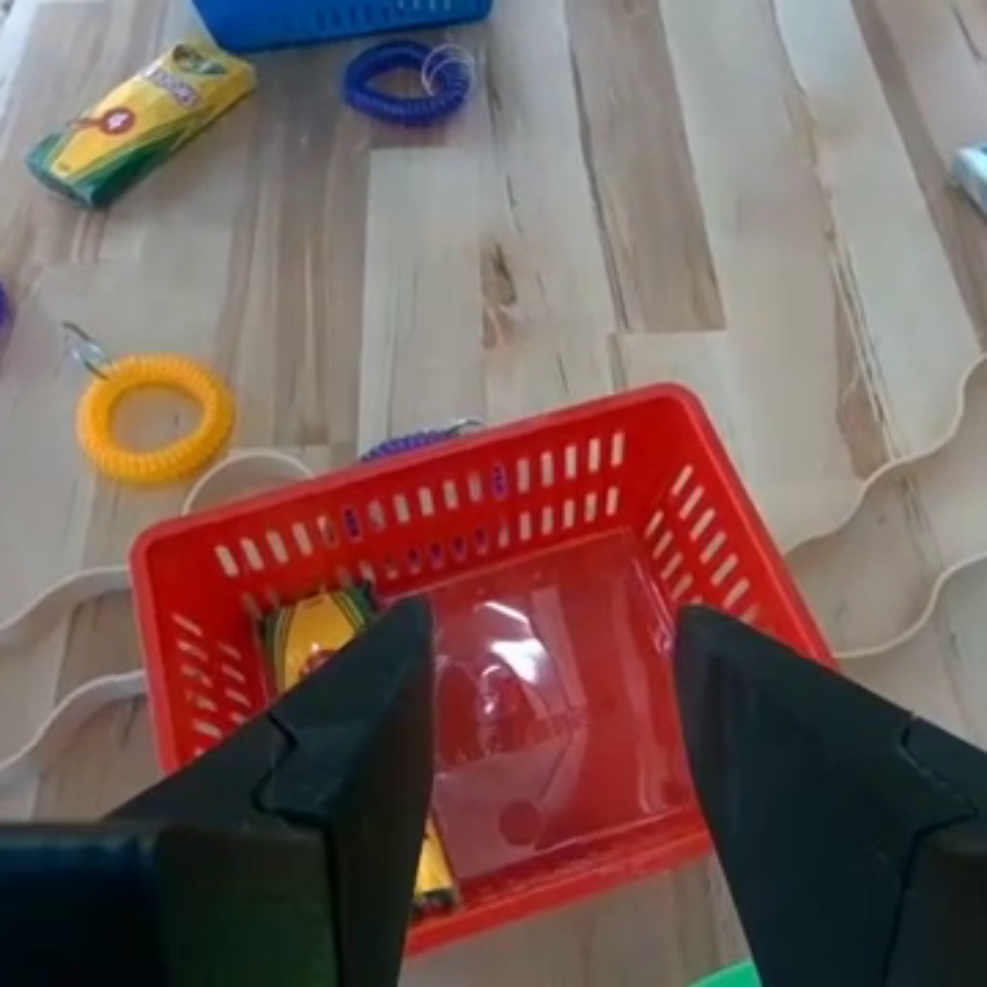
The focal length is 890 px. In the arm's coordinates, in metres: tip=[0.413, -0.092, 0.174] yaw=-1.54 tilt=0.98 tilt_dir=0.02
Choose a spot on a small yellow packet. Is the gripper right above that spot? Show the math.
Small yellow packet: pixel (91, 160)
Going straight down, the gripper lands at: (516, 880)
Gap right in the picture ≈ -0.161 m
Gap up in the picture ≈ 0.267 m
Picture right, in the arm's axes = (cos(yaw), sin(yaw)) = (cos(-1.54), sin(-1.54)) = (0.031, -1.000)
Picture up, in the arm's axes = (-sin(yaw), cos(yaw)) = (1.000, 0.031)
Move = gap right × picture right + gap up × picture up = -0.161 × (0.031, -1.000) + 0.267 × (1.000, 0.031) = (0.262, 0.169) m
Goal = tip + move = (0.413, -0.092) + (0.262, 0.169) = (0.675, 0.077) m
Length of the move = √(0.262² + 0.169²) = 0.312 m
Lined up (within 0.02 m)? 0.312 ≥ 0.02, so no
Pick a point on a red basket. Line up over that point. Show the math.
Red basket: pixel (579, 516)
Going straight down, the gripper lands at: (516, 880)
Gap right in the picture ≈ 0.023 m
Gap up in the picture ≈ 0.106 m
Picture right, in the arm's axes = (cos(yaw), sin(yaw)) = (cos(-1.54), sin(-1.54)) = (0.031, -1.000)
Picture up, in the arm's axes = (-sin(yaw), cos(yaw)) = (1.000, 0.031)
Move = gap right × picture right + gap up × picture up = 0.023 × (0.031, -1.000) + 0.106 × (1.000, 0.031) = (0.107, -0.020) m
Goal = tip + move = (0.413, -0.092) + (0.107, -0.020) = (0.520, -0.112) m
Length of the move = √(0.107² + (-0.020)²) = 0.109 m
Already lined up (within 0.02 m)? 0.109 ≥ 0.02, so no
